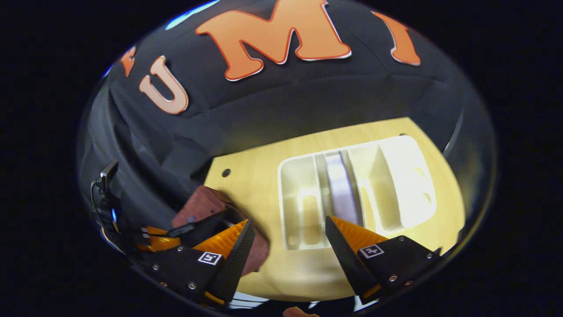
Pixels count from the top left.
Prompt: Guess how far the spot at pixel (x=211, y=174) is from the lens. Measure in m.
Response: Roughly 0.716 metres.

Prompt: which of the spot at pixel (x=188, y=157) and the spot at pixel (x=305, y=192) does the camera see from farther away
Response: The spot at pixel (x=188, y=157).

Prompt: Give me the range from the camera to the spot at pixel (x=355, y=134). Measure in m.
Response: Roughly 0.537 metres.

Prompt: For the spot at pixel (x=276, y=207) and the spot at pixel (x=268, y=79), which is farther from the camera?
Response: The spot at pixel (x=276, y=207).

Prompt: Depth of the spot at pixel (x=204, y=159) from the viewer (m)?
Response: Roughly 0.772 metres.

